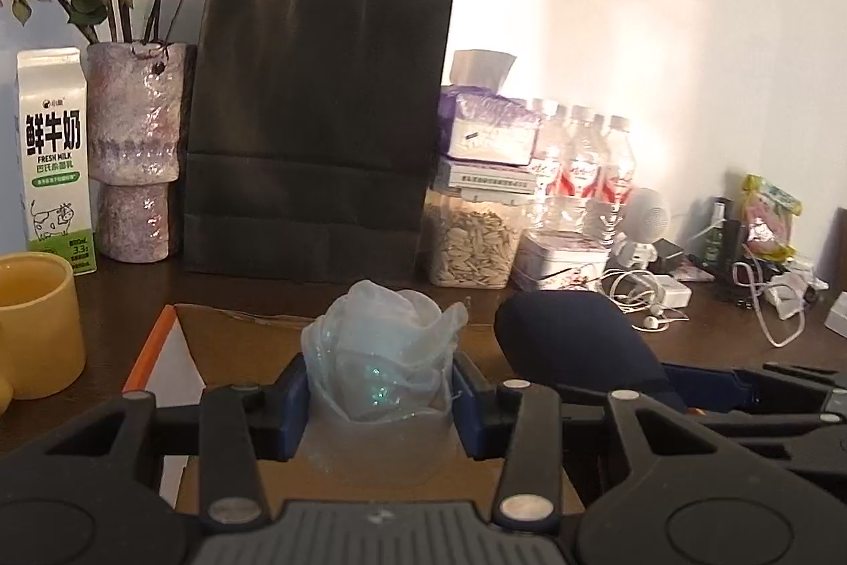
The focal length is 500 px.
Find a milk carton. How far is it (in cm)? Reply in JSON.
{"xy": [53, 159], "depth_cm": 40.2}
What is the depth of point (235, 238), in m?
0.51
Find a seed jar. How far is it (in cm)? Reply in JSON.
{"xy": [472, 235], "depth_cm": 54.4}
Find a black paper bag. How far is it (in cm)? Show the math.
Pixel: (312, 123)
Edges: (191, 115), (437, 140)
Apparent size = sqrt((437 - 191)^2 + (140 - 115)^2) = 247 px
Actual size ≈ 25.2 cm
Distance = focal length * actual size / apparent size = 500 * 25.2 / 247 = 51.0 cm
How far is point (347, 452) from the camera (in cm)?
12.5
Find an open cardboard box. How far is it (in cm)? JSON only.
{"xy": [225, 330], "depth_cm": 31.7}
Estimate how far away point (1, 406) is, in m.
0.24
